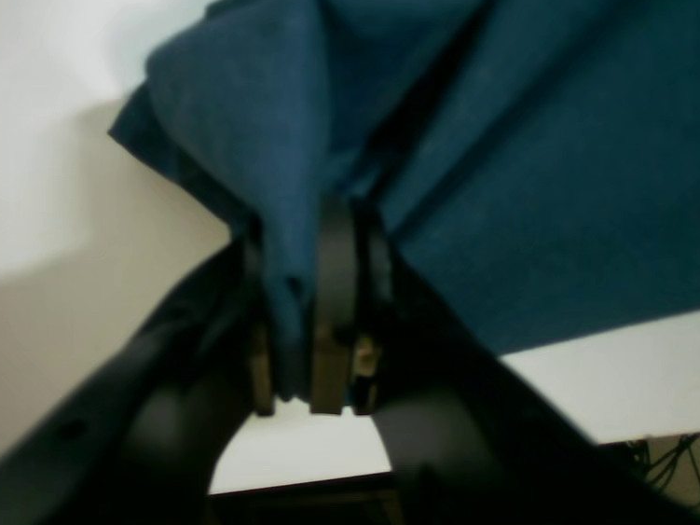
Seen from the camera, point (79, 96) lies at a depth of 0.151 m.
Measured from the camera, point (205, 239) is 0.159 m away.
The image puts point (47, 24) at a depth of 0.145 m.
Looking through the camera, point (36, 383) is about 0.201 m away.
Point (117, 1) sits 0.138 m from the camera.
